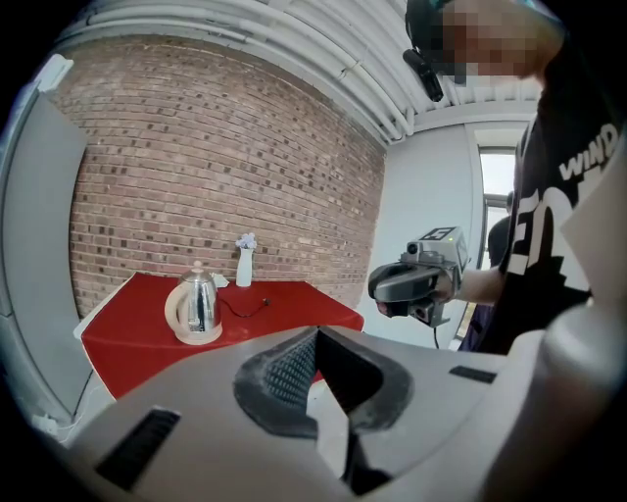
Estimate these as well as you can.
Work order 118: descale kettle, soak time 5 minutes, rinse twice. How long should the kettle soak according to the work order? 5 minutes
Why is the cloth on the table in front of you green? It isn't green; it's red.
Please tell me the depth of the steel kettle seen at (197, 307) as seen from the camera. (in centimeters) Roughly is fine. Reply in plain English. Estimated at 34 centimeters.
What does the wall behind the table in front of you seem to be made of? It seems to be made of bricks.
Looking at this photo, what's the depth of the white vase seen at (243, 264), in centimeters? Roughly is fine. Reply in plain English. The depth is 86 centimeters.
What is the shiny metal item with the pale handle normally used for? Boiling water
